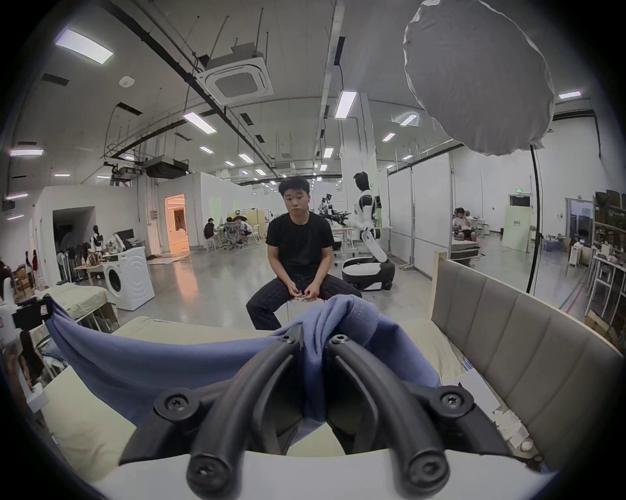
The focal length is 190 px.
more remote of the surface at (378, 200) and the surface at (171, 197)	the surface at (171, 197)
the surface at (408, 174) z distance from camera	2.80m
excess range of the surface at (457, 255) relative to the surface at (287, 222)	1.45m
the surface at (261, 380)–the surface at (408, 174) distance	3.50m
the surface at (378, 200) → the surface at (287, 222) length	1.46m
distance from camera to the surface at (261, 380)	0.06m
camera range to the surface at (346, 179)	5.35m
